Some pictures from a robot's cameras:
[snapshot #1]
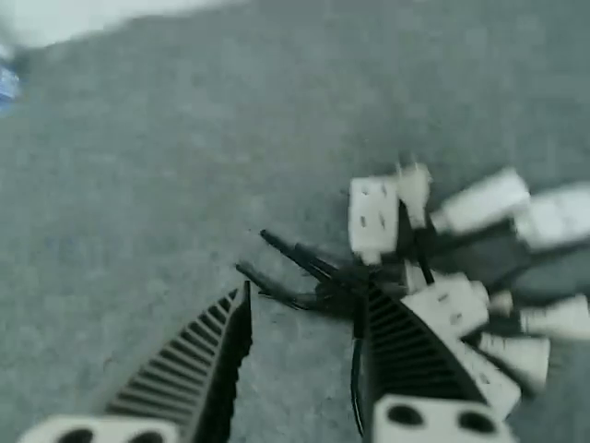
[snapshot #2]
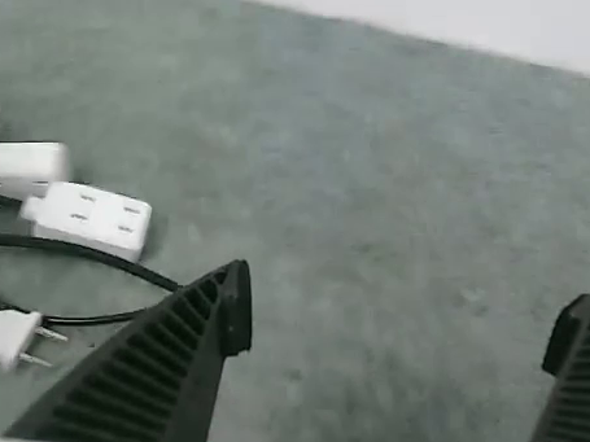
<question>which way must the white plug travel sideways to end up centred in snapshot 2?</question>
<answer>right</answer>
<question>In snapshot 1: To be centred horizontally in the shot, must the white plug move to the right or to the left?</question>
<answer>left</answer>
